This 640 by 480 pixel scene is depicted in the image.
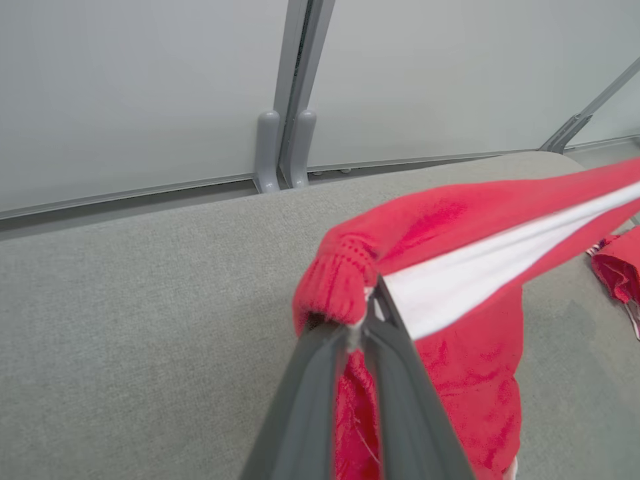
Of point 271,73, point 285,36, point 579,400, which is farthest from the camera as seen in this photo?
point 271,73

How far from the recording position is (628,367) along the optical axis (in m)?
0.333

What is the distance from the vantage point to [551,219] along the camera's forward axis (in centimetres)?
13.5

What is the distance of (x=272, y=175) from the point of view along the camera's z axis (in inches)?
29.11

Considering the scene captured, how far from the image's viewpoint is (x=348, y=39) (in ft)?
1.769

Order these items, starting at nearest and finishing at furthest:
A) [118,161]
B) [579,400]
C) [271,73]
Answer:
[579,400], [271,73], [118,161]

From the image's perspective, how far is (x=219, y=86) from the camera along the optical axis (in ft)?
1.774

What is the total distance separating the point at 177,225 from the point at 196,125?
0.323 meters

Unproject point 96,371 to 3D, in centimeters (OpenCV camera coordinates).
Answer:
(-15.8, 9.3, 24.4)

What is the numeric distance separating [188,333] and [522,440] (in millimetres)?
303

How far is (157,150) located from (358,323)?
626mm

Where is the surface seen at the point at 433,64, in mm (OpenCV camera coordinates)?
(226, -351, 638)

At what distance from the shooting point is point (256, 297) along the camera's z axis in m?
0.295

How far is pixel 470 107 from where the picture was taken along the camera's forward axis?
789mm

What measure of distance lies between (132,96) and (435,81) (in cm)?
55.6

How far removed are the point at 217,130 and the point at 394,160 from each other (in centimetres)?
46.7

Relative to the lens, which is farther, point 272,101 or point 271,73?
point 272,101

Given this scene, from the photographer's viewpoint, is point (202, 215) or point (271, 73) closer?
point (202, 215)

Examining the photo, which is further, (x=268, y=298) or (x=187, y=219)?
(x=187, y=219)

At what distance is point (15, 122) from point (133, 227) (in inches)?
12.83

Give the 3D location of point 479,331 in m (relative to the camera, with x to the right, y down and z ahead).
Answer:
(0.149, 0.086, 0.289)

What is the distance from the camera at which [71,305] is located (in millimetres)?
269

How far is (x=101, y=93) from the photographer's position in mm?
490
